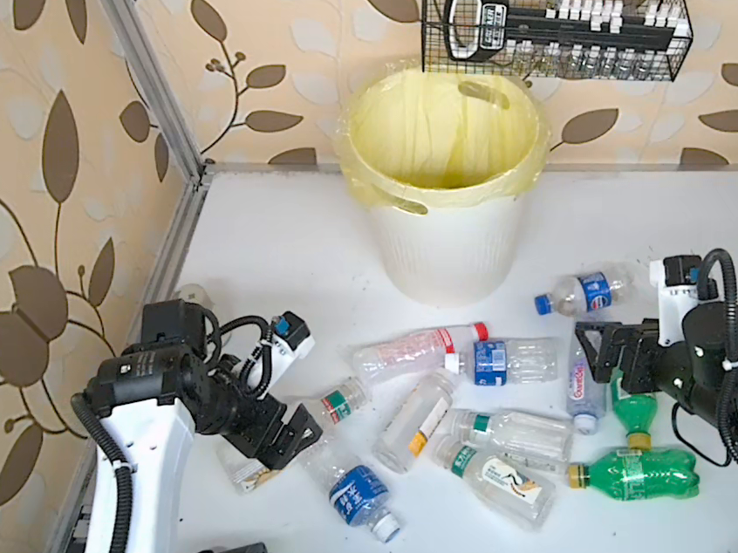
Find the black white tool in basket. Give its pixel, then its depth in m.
(482, 24), 0.854 m
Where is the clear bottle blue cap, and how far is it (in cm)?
(600, 290), 99.2 cm
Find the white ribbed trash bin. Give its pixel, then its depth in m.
(462, 253), 0.924 m
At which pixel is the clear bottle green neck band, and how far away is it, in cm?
(536, 442), 87.7 cm
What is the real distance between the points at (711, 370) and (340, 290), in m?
0.656
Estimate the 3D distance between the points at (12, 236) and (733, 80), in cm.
110.1
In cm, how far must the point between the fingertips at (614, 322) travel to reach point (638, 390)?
11.0
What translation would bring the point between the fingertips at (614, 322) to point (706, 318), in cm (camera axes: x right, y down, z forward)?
3.6, -2.9, -18.6
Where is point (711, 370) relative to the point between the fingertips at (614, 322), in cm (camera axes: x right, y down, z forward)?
3.1, 1.1, -21.0
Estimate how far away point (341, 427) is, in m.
0.887
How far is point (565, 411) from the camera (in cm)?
90.6
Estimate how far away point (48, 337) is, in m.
0.848
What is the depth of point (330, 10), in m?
1.009
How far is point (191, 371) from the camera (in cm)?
55.1
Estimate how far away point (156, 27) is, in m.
1.036
